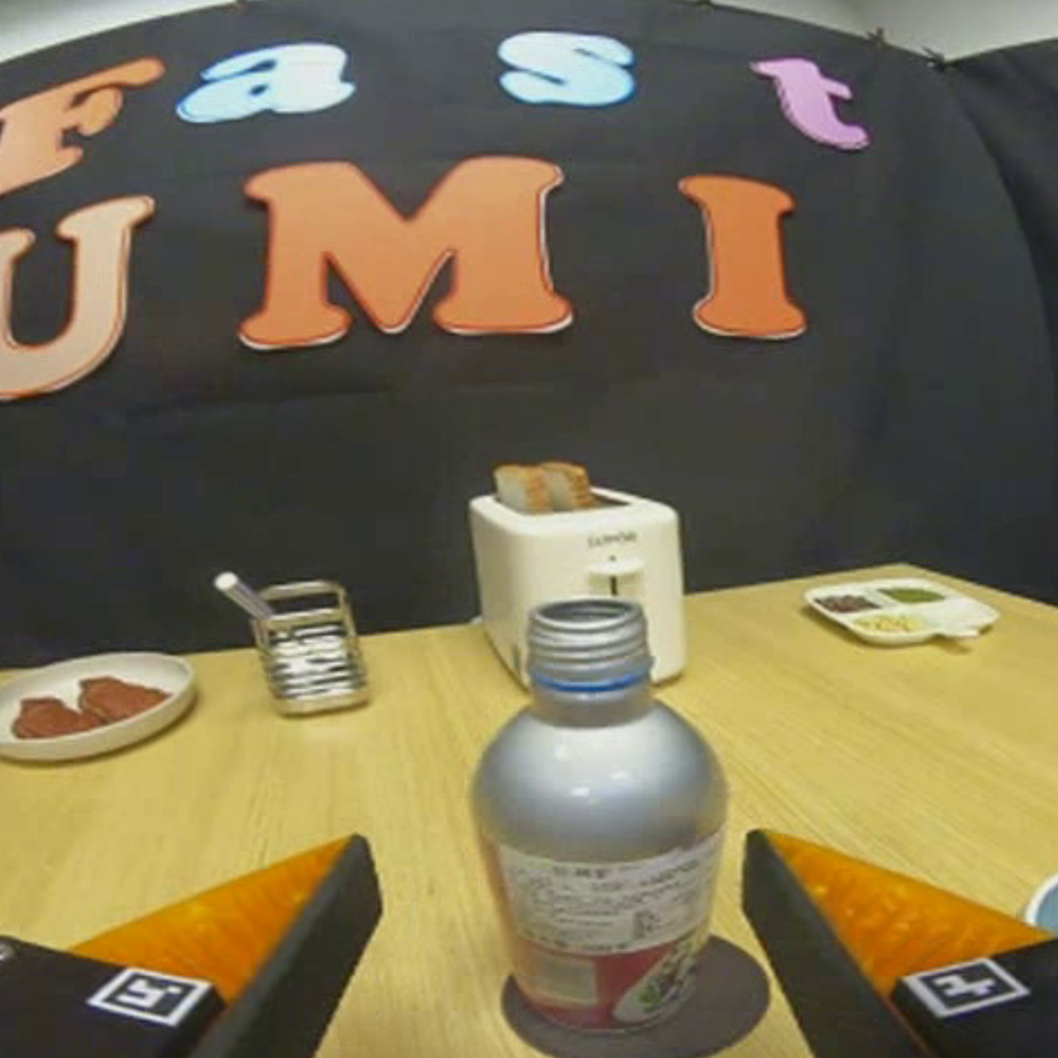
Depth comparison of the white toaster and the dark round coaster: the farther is the white toaster.
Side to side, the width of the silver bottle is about 6 centimeters.
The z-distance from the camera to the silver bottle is 15 centimeters.
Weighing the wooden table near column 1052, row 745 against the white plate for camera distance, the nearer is the wooden table.
